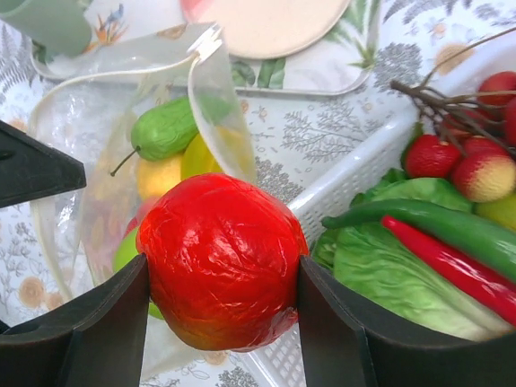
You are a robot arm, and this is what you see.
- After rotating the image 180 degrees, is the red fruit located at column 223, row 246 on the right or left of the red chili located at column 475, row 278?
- Right.
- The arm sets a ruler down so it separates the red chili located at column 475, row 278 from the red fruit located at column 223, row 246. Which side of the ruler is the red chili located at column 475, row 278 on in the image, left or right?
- Right.
